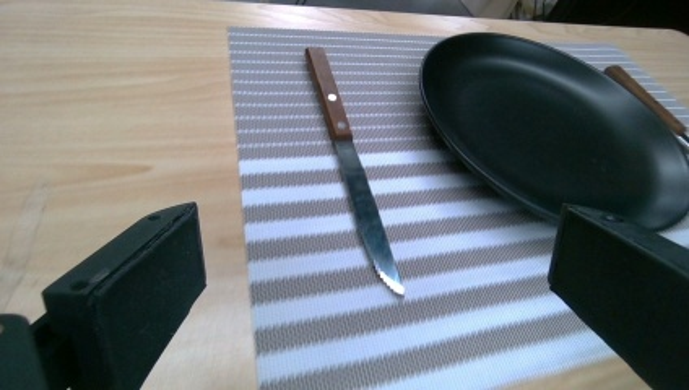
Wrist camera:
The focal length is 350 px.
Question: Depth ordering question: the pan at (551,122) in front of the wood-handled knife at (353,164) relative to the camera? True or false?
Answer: false

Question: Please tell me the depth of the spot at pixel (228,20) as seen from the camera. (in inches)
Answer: 12.0

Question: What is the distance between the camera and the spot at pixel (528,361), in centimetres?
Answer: 17.8

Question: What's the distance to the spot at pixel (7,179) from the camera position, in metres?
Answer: 0.184

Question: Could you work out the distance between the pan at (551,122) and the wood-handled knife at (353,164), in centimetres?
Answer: 18.1

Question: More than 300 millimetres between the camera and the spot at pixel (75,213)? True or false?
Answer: false

